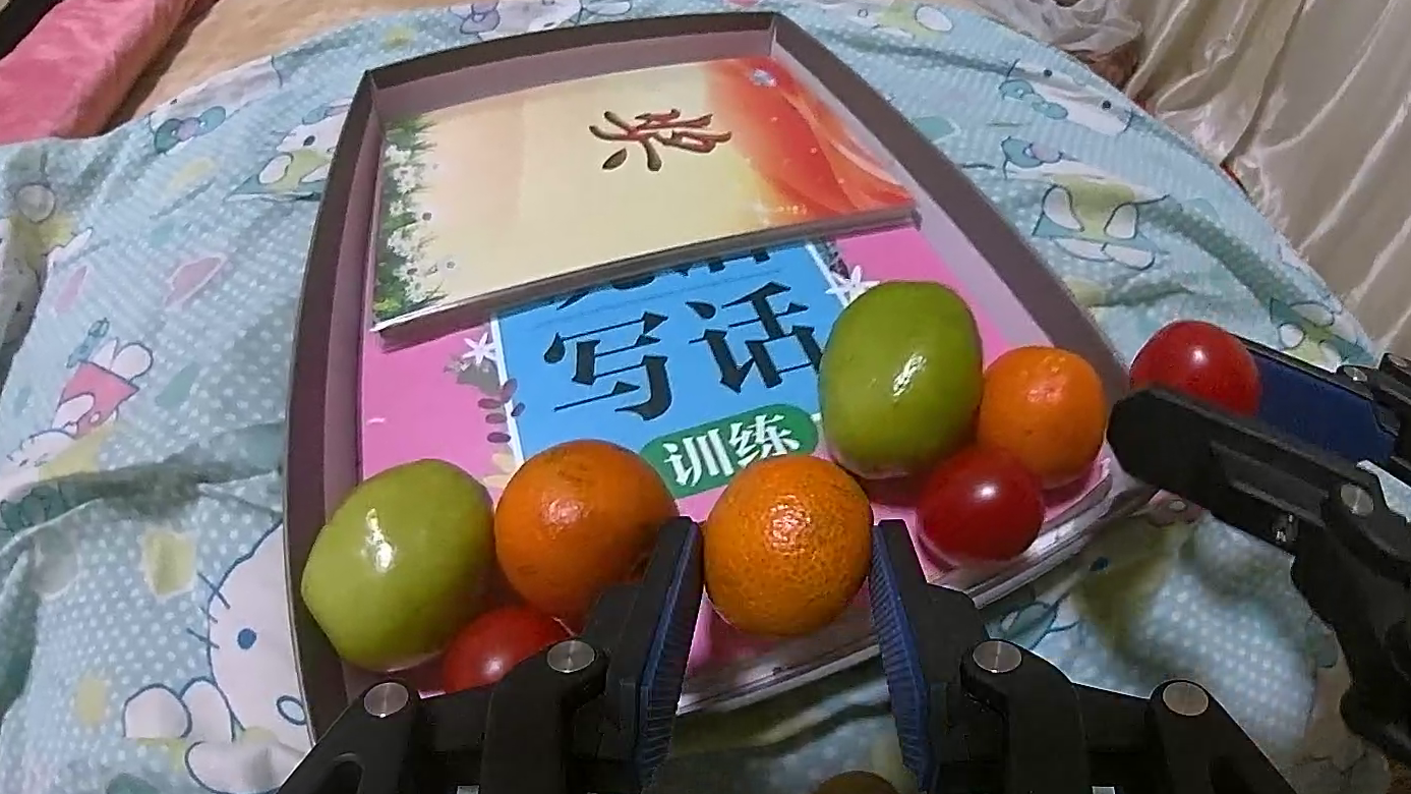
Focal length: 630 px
If the red tomato @ column 1190, row 356 tows the orange @ column 789, row 526 behind it, which way is the pair heading in the image, right or left?
=> Right
If the red tomato @ column 1190, row 356 and the green fruit @ column 902, row 365 were swept leftward together in the camera's view, which of the green fruit @ column 902, row 365 or the red tomato @ column 1190, row 356 would be at the back, liable to be bumped from behind?
=> The red tomato
